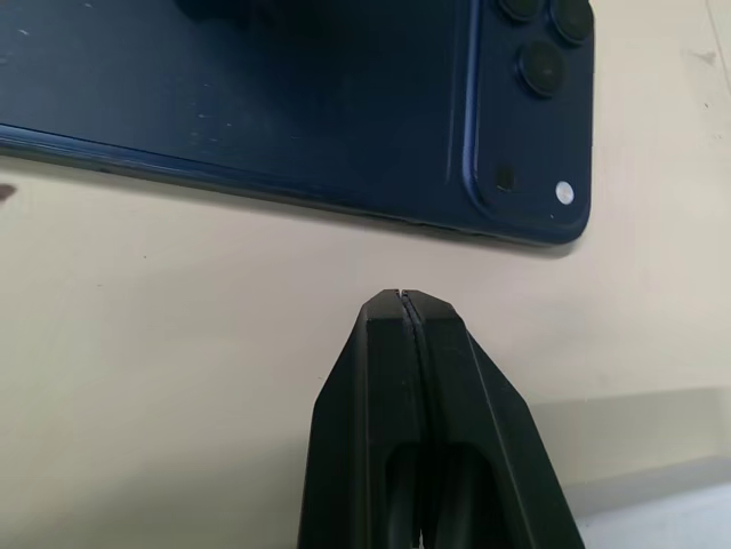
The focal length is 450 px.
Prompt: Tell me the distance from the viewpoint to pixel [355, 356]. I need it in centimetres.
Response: around 7.1 cm

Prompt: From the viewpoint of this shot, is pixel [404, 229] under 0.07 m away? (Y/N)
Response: N

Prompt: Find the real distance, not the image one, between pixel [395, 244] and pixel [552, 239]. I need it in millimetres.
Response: around 54 mm

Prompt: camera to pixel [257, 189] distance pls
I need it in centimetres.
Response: around 10.7 cm

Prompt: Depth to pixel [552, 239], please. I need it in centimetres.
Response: around 14.1 cm

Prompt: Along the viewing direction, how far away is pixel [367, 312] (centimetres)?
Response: around 8.3 cm

